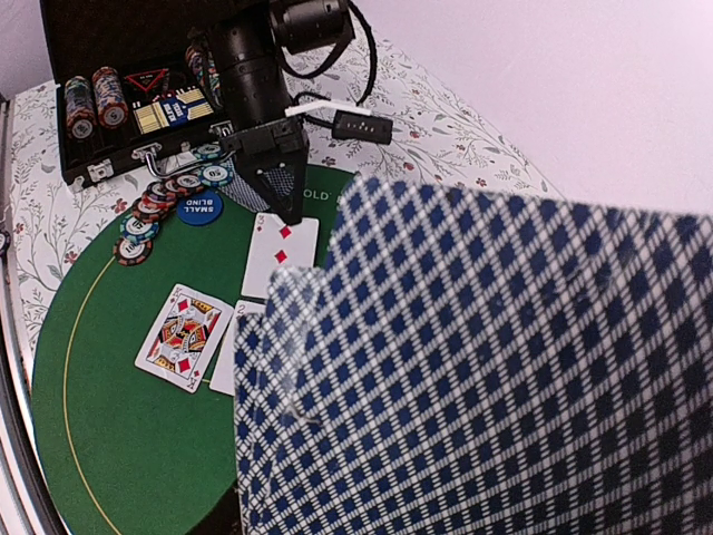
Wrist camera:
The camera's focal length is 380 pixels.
point [41, 148] or point [72, 285] farther away: point [41, 148]
farther target (point [485, 461], point [162, 176]): point [162, 176]
camera proximity point [140, 315] vs point [68, 437]: point [68, 437]
point [422, 465] camera distance: 2 in
